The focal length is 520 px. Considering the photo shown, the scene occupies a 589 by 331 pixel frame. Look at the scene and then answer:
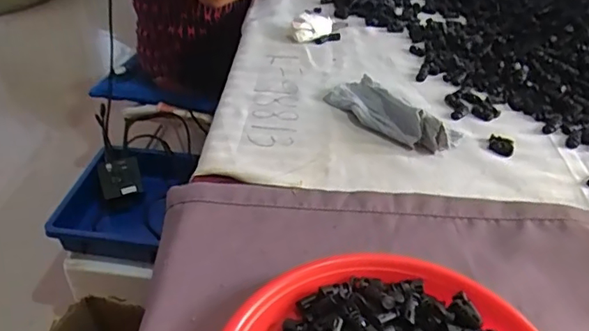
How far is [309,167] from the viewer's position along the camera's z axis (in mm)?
599

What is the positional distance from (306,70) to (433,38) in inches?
8.77

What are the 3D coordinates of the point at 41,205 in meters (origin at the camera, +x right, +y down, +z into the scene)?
(-0.839, 0.132, 1.710)

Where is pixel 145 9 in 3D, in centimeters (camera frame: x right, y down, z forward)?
(-30.0, -31.3, 103.7)

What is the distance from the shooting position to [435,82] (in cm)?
75.2

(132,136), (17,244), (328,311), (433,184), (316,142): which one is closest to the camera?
(328,311)

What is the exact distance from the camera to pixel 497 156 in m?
0.616

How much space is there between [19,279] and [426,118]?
1631 mm

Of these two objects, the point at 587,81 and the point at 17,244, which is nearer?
the point at 587,81

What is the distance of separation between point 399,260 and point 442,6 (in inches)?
26.29

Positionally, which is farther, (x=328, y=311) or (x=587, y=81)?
(x=587, y=81)

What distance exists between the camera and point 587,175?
1.949 feet

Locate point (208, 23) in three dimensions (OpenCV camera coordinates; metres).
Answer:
(-0.172, -0.285, 1.038)

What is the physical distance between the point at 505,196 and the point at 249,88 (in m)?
0.366

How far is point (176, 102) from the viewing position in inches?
45.74

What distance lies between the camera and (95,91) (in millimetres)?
1149

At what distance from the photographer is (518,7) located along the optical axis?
87.7cm

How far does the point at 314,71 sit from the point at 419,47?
183 mm

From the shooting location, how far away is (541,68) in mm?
729

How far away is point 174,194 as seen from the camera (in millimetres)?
553

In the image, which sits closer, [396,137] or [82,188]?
[396,137]

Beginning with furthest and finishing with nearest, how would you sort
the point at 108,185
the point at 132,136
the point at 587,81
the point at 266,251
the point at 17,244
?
1. the point at 17,244
2. the point at 132,136
3. the point at 108,185
4. the point at 587,81
5. the point at 266,251

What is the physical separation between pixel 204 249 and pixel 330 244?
12.0cm
